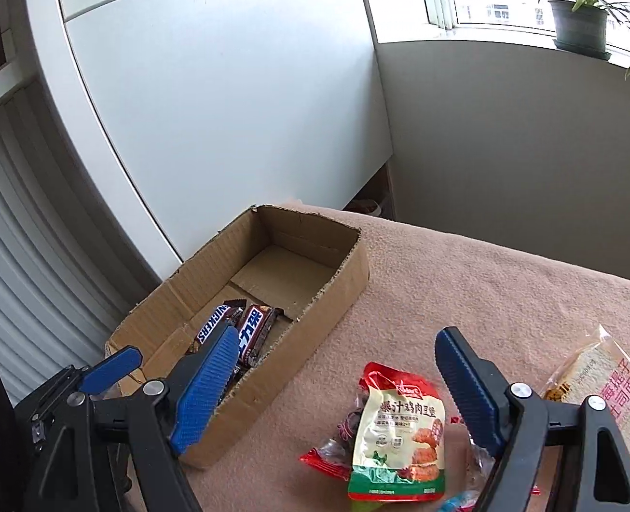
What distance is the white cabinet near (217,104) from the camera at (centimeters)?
34.8 cm

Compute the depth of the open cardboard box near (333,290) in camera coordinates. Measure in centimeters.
24.3 cm

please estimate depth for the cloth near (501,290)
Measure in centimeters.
24.7 cm

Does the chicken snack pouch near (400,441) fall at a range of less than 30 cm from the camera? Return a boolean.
true

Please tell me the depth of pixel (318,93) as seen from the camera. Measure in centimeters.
49.1 cm

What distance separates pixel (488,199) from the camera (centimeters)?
67.4 cm

